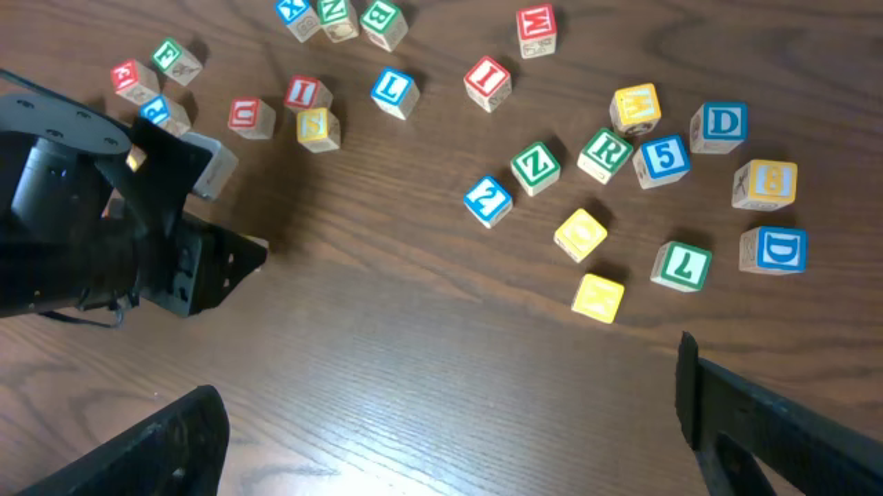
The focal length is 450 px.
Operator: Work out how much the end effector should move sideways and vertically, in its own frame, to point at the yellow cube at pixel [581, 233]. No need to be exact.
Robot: 11 centimetres right / 7 centimetres down
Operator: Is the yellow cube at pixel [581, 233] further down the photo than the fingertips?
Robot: no
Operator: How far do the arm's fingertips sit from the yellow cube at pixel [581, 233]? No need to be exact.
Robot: roughly 28 centimetres
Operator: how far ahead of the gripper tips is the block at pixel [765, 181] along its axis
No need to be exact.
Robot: roughly 25 centimetres
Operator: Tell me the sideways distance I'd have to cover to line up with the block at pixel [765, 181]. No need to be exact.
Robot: 24 centimetres right
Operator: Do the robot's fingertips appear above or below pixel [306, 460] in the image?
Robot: above
